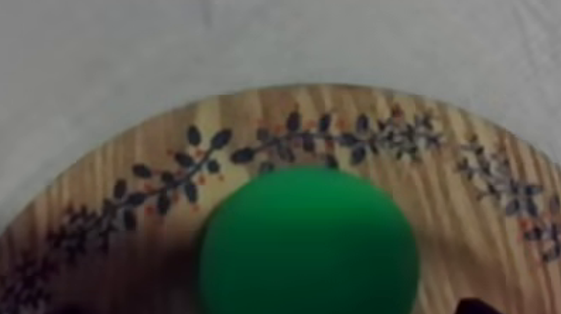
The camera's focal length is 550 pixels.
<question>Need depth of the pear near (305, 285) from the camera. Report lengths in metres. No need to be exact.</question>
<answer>Estimated at 0.17 m.</answer>
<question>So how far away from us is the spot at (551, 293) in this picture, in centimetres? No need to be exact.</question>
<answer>The spot at (551, 293) sits about 20 cm away.</answer>
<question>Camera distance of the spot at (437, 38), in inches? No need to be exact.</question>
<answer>Approximately 9 in.</answer>
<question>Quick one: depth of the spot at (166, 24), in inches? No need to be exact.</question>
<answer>Estimated at 10 in.</answer>
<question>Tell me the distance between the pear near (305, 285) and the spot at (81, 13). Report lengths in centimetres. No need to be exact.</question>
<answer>Looks like 17 cm.</answer>
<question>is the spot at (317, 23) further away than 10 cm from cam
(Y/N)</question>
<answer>Y</answer>
